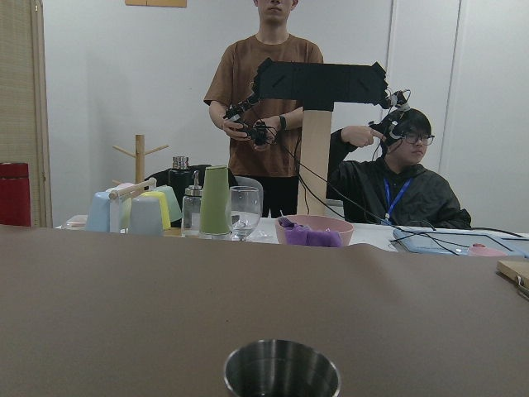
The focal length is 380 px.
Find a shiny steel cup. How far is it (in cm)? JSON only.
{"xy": [274, 367], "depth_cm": 18.0}
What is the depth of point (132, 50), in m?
2.54
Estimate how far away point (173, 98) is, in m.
2.60
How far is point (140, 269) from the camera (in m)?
0.58
